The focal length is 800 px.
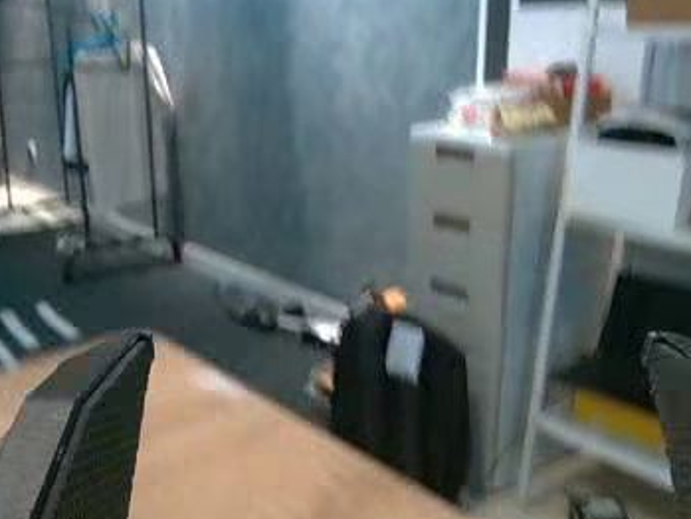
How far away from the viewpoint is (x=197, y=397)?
1.931ft

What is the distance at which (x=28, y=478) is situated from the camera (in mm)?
74

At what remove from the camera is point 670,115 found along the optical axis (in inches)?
53.29

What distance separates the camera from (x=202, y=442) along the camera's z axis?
522 millimetres

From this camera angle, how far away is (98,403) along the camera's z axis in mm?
84

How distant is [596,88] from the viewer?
161.2cm

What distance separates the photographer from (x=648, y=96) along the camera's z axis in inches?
62.24

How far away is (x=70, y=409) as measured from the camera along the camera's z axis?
8.2cm

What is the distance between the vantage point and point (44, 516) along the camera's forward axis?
0.070m
